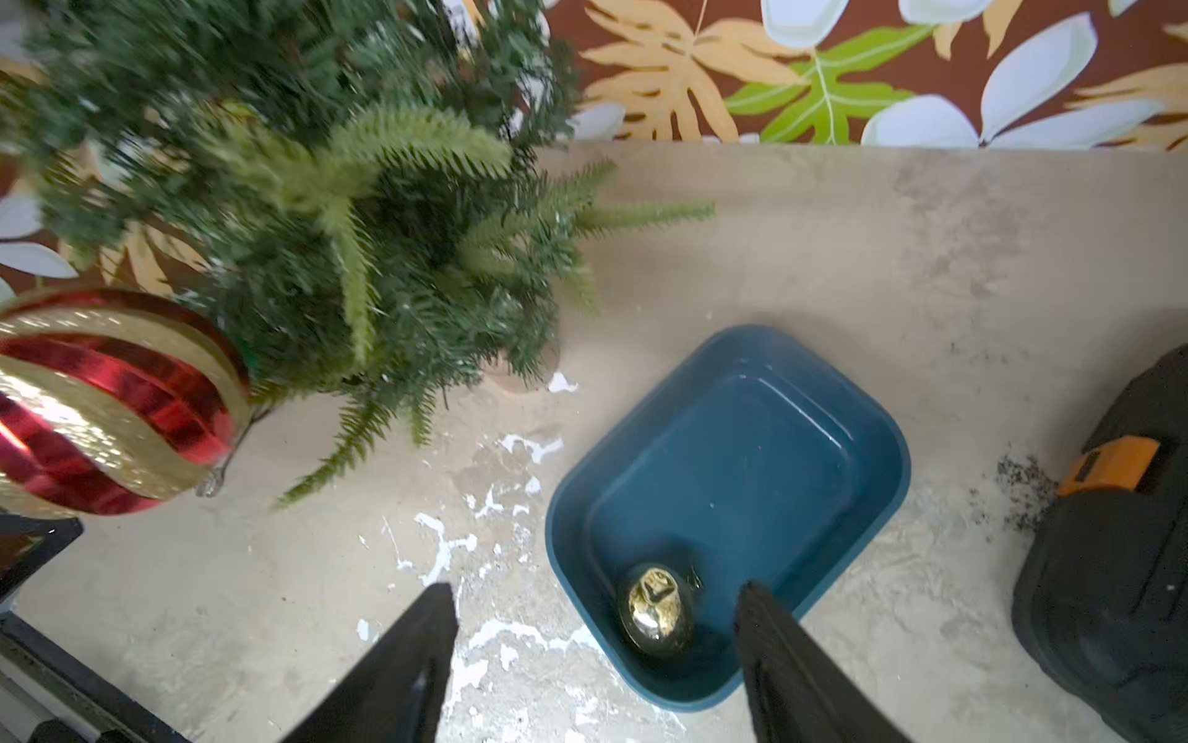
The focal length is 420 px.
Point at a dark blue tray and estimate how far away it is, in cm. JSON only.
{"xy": [739, 449], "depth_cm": 36.1}
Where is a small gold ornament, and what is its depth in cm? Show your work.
Location: (657, 611)
Edges: (618, 610), (693, 611)
Apparent size = sqrt((693 - 618)^2 + (611 - 610)^2) = 75 px
Real size: about 5.2 cm
Depth = focal length * real size / apparent size = 420 * 5.2 / 75 = 29.1 cm
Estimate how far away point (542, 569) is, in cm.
36.4
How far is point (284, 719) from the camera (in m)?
0.362
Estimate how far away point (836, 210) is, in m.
0.437
